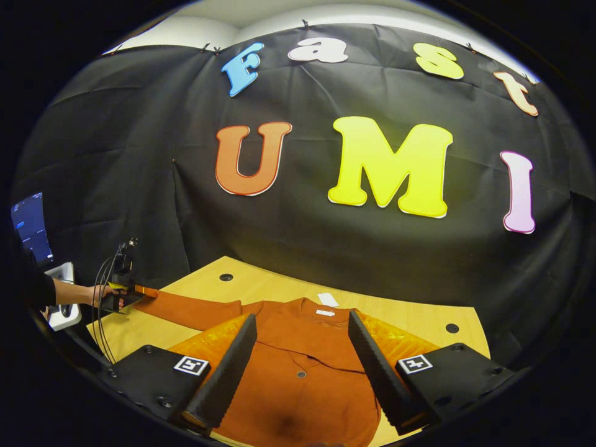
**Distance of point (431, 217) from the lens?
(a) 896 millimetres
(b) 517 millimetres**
b

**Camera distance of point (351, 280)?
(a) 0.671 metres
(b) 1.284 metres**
a

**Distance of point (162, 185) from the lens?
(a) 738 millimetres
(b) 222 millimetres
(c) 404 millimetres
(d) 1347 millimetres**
a

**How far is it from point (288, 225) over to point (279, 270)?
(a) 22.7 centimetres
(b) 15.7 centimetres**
a

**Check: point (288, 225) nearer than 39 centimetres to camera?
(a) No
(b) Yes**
a

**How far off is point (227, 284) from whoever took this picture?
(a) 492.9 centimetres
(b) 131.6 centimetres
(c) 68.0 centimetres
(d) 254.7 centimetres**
c

